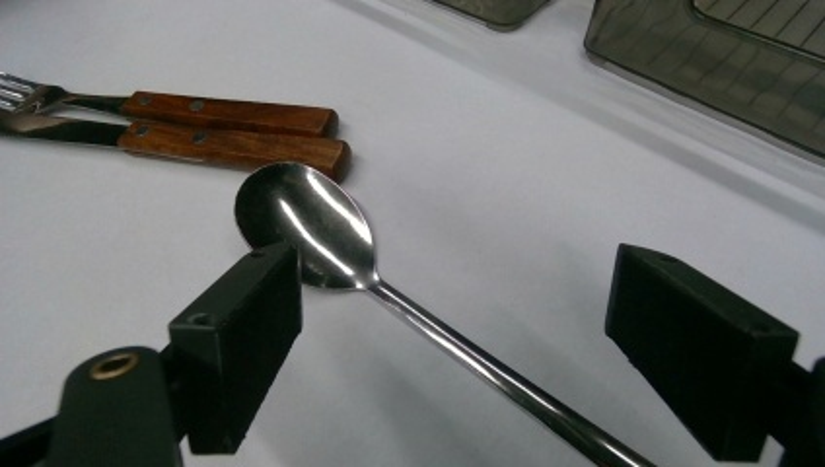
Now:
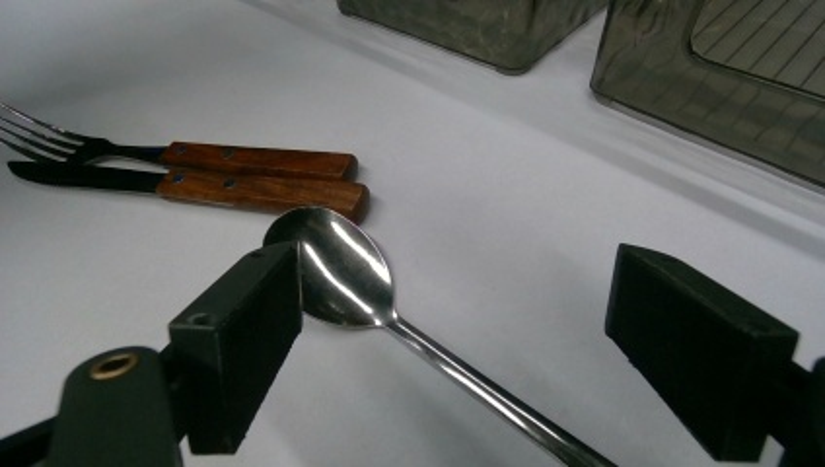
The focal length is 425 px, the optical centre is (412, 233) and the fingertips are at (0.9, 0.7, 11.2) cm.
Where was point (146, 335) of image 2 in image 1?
[112, 298]
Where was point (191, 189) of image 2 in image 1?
[157, 143]
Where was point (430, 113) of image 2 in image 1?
[416, 69]
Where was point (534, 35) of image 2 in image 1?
out of view
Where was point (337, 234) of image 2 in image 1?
[316, 192]
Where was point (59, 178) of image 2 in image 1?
[6, 128]
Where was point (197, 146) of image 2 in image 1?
[163, 97]
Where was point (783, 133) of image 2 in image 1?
[778, 97]
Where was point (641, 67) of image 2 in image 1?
[638, 24]
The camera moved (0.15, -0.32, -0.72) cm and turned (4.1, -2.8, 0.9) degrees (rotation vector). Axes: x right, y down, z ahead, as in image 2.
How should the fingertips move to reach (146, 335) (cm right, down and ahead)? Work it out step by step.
Match in image 1: (112, 298)
Lens distortion: small
Without the rotation = (112, 298) rotated by (-4.1, 2.8, -0.9) degrees = (140, 331)
Parallax in x = 140 - 146 = -6 px, too small to triangulate
Depth ≈ 14.9 cm
Right of the camera = (x - centre x) · depth / focal length = (146 - 412) · 14.9 / 425 = -9.3 cm
Down from the camera = (y - centre y) · depth / focal length = (335 - 233) · 14.9 / 425 = 3.6 cm
Offset = (right, down, depth) - fingertips = (-9.3, 3.6, 14.9) - (0.9, 0.7, 11.2) = (-10.2, 2.9, 3.7) cm
Between the fingers? no
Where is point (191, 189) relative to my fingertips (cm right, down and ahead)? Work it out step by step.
Match in image 1: (157, 143)
Lens distortion: small
Without the rotation = (157, 143) rotated by (-4.1, 2.8, -0.9) degrees = (186, 180)
Parallax in y = 180 - 189 = -9 px, too small to triangulate
Depth ≈ 18.1 cm
Right of the camera = (x - centre x) · depth / focal length = (191 - 412) · 18.1 / 425 = -9.4 cm
Down from the camera = (y - centre y) · depth / focal length = (189 - 233) · 18.1 / 425 = -1.9 cm
Offset = (right, down, depth) - fingertips = (-9.4, -1.9, 18.1) - (0.9, 0.7, 11.2) = (-10.3, -2.6, 6.9) cm
Between the fingers? no
